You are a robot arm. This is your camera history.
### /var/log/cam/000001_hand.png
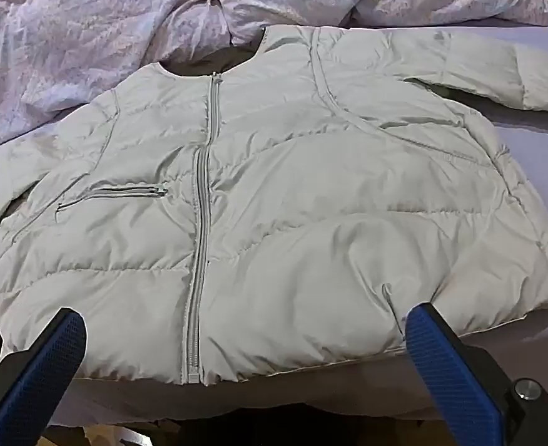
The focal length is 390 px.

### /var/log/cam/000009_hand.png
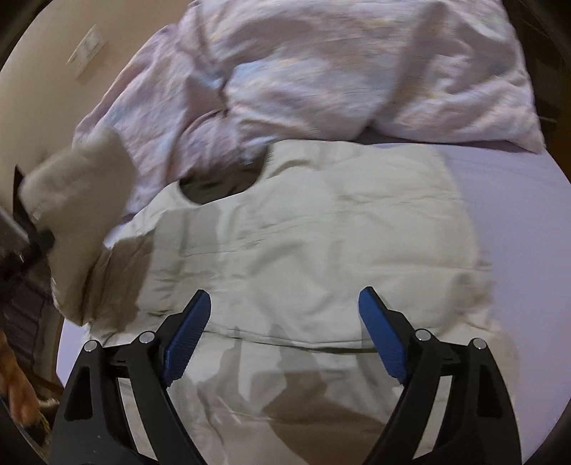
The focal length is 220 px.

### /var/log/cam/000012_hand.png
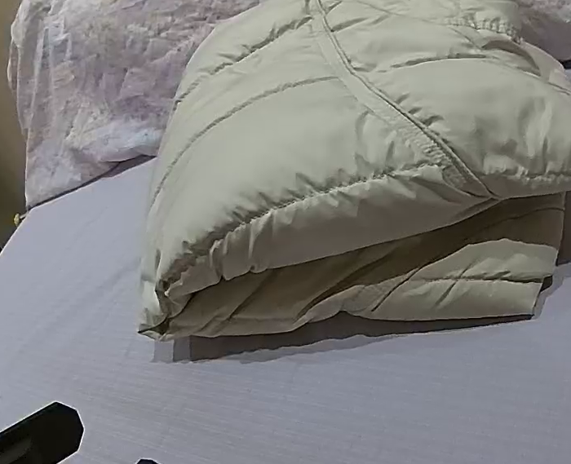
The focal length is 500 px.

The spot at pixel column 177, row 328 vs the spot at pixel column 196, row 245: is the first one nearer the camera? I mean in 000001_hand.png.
Yes.

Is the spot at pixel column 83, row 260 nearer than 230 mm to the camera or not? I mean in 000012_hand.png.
No.

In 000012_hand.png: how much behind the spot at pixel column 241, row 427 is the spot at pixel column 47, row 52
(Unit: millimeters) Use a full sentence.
The camera's distance to the spot at pixel column 47, row 52 is greater than its distance to the spot at pixel column 241, row 427 by 368 mm.

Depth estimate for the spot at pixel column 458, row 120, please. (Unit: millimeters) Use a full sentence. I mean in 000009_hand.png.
The distance between the lens and the spot at pixel column 458, row 120 is 211 mm.

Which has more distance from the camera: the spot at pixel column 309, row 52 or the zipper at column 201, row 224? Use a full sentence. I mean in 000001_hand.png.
Out of the zipper at column 201, row 224 and the spot at pixel column 309, row 52, the one further from the camera is the spot at pixel column 309, row 52.

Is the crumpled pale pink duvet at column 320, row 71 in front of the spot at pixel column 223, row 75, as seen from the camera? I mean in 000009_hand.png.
Yes.

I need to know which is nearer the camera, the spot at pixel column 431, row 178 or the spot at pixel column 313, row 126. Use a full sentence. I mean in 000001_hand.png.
Weighing the spot at pixel column 431, row 178 against the spot at pixel column 313, row 126 for camera distance, the nearer is the spot at pixel column 431, row 178.

